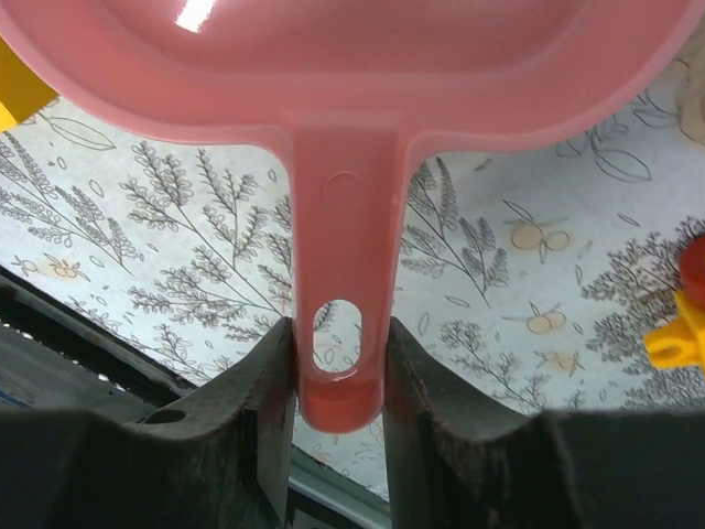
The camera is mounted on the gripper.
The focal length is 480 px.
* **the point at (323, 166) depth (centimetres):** 10.3
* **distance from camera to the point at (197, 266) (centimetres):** 18.8
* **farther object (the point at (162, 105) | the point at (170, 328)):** point at (170, 328)
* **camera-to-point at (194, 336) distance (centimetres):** 21.7
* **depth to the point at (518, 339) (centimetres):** 20.5
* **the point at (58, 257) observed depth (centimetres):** 18.9
